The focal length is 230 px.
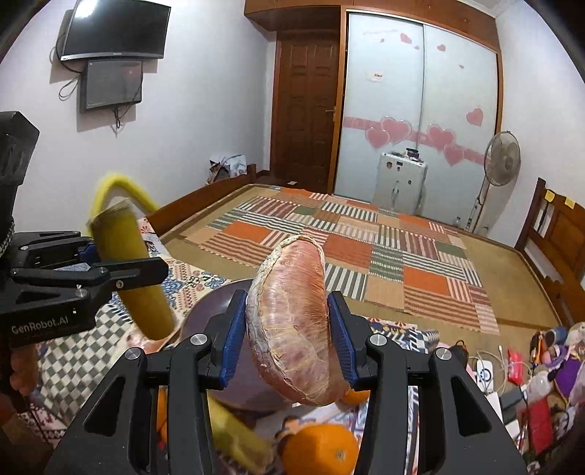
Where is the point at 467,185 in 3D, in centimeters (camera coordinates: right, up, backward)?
(163.9, 51.2, -149.8)

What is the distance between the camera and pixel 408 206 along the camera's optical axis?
1.501 m

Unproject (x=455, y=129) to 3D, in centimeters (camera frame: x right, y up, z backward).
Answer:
(146.1, 97.2, -134.7)

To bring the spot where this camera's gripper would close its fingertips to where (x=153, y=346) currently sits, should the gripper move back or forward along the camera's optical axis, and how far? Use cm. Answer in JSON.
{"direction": "forward", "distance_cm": 8.7}

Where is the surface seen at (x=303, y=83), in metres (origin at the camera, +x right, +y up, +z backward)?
(0.212, 1.869, -2.182)

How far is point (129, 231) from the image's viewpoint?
116 millimetres

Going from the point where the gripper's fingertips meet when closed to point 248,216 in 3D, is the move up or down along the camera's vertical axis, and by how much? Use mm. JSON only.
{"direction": "up", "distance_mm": 153}

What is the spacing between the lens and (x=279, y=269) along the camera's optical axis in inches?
4.68

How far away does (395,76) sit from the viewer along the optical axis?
1.365 m

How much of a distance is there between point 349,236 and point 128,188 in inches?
50.14

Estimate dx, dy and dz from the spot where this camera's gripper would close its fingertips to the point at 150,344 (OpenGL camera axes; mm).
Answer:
(-163, -85, -86)

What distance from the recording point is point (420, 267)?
2.355 feet

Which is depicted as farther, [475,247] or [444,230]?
[444,230]

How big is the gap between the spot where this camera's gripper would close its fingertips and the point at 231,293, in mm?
190

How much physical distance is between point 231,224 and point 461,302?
0.921 metres

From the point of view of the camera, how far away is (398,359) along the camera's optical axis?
6.3cm

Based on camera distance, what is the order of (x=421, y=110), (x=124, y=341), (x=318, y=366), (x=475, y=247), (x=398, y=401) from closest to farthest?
(x=398, y=401) < (x=318, y=366) < (x=124, y=341) < (x=475, y=247) < (x=421, y=110)

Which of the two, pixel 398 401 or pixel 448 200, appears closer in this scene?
pixel 398 401

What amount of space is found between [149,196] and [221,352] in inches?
62.57

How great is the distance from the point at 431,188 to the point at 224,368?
2155mm

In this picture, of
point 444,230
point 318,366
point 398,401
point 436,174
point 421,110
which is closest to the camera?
point 398,401

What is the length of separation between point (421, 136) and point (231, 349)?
2098 mm

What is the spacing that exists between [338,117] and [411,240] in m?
1.347

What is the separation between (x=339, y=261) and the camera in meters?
0.731

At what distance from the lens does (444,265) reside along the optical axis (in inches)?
28.86

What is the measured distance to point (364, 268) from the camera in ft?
2.306

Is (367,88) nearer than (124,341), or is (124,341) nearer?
(124,341)
